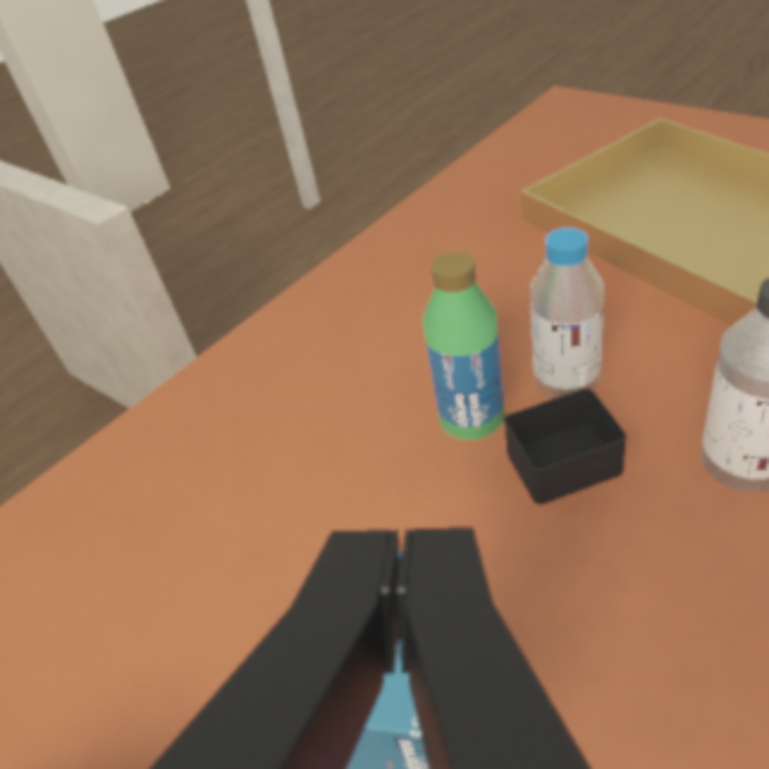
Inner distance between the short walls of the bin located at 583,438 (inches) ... 2.7
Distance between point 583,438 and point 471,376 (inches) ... 4.1
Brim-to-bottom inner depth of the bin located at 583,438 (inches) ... 1.5
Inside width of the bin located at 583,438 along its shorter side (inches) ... 2.2
